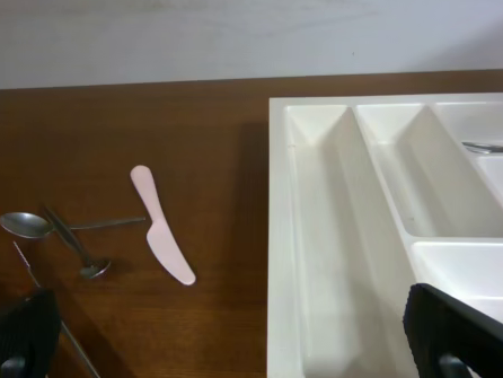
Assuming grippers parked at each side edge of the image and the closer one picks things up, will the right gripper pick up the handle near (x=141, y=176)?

no

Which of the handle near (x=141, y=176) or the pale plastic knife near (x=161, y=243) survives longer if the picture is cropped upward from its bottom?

the handle

